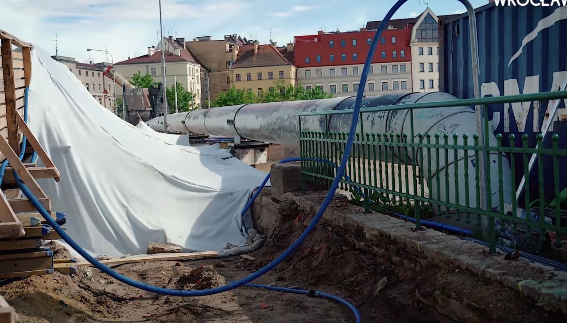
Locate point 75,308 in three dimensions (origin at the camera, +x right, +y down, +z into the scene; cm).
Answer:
(-169, 120, 450)

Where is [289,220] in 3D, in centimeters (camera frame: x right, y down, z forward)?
(7, 75, 706)

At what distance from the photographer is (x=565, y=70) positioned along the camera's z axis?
587 centimetres

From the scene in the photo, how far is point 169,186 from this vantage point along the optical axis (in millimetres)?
9102

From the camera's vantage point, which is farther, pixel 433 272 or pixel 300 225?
pixel 300 225

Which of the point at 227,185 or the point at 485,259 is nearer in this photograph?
the point at 485,259

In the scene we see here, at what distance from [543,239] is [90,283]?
4.25 m

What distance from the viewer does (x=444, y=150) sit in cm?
413

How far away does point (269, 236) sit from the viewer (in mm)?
7414

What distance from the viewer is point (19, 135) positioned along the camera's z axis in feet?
22.0

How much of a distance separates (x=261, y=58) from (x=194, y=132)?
5596cm

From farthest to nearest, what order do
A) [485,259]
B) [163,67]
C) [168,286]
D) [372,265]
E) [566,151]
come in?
[163,67]
[168,286]
[372,265]
[485,259]
[566,151]

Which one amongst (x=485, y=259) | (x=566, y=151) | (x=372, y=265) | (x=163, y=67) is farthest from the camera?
(x=163, y=67)

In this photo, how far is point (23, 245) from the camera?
444 centimetres

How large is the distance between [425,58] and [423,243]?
69.2 m

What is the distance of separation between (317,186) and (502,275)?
399cm

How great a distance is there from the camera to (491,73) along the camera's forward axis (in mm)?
6953

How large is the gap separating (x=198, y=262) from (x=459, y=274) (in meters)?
4.28

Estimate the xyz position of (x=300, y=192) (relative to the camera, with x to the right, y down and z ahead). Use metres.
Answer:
(0.21, 0.40, 7.05)

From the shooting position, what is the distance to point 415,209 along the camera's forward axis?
4418 millimetres

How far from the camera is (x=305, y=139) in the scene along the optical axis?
6969mm

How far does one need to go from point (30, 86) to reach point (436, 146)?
6836 mm

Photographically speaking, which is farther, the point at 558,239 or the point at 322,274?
the point at 322,274
